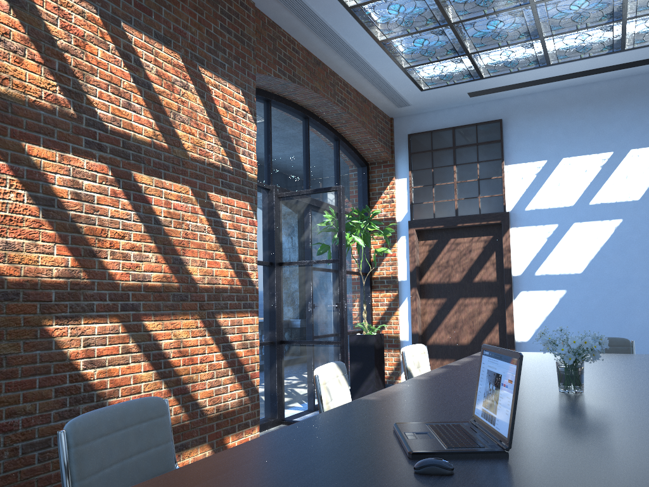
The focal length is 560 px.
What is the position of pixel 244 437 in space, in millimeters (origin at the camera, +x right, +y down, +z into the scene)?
(-662, 1420, 4641)

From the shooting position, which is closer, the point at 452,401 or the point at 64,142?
the point at 452,401

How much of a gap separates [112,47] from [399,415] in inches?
116

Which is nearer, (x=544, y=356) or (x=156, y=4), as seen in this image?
(x=156, y=4)

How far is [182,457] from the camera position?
397 centimetres

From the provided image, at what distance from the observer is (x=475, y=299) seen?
7728 millimetres

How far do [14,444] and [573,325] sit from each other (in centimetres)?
635

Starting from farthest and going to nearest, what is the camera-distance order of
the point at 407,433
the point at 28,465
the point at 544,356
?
the point at 544,356
the point at 28,465
the point at 407,433

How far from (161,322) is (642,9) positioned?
5.29m

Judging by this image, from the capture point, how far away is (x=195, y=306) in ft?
13.7

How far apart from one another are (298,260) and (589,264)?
3772 millimetres

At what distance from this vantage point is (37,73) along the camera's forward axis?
3106mm

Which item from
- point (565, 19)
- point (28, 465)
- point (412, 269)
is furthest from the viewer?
point (412, 269)

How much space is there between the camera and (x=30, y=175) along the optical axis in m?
3.03

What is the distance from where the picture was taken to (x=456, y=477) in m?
1.36

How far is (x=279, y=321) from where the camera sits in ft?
19.6

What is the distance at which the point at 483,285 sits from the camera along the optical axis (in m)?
7.69

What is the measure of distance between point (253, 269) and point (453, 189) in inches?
157

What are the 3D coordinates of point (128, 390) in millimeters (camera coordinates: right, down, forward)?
(-1246, 789, 3566)

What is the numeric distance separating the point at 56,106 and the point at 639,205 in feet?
21.3

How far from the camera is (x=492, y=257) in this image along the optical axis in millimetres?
7655

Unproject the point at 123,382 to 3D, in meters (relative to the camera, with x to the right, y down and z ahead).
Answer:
(-1.26, 0.74, 3.54)

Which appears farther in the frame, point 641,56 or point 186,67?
point 641,56
